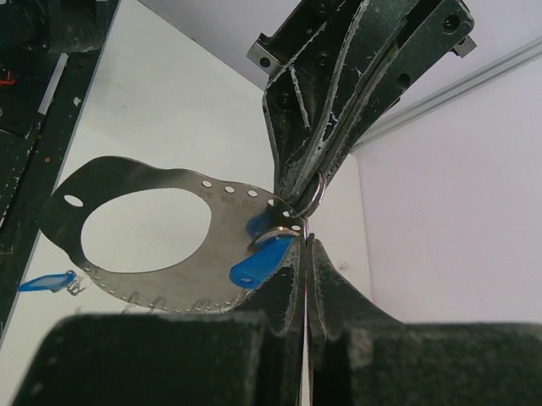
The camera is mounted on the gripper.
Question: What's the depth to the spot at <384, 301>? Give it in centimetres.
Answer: 85.9 centimeters

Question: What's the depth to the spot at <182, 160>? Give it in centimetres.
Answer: 62.0 centimeters

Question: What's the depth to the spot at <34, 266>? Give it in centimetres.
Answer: 43.0 centimeters

